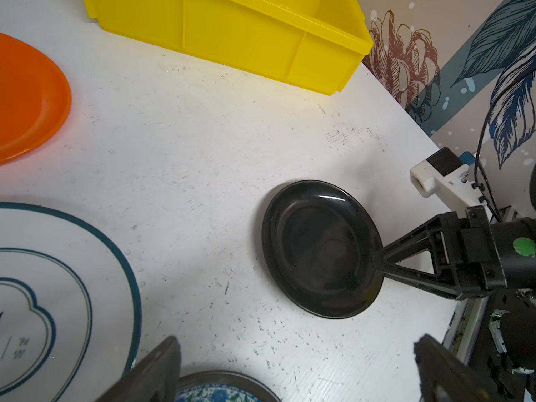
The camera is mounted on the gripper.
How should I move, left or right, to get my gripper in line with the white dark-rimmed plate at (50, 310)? left
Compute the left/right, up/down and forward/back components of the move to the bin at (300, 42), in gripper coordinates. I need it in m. right 0.004, up 0.131 and forward 0.332
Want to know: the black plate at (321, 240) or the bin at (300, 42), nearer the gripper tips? black plate
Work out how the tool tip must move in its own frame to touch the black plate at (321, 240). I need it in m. right 0.029, down 0.071 and forward 0.176
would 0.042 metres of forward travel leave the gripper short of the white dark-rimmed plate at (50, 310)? Yes
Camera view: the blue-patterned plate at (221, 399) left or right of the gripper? left
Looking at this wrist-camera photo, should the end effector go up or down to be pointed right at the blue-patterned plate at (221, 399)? down
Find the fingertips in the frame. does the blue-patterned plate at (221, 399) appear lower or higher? Lower
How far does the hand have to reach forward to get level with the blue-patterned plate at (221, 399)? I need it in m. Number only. 0.039
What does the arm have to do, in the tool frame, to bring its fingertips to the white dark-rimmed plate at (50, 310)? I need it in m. left 0.171, down 0.045 and forward 0.057
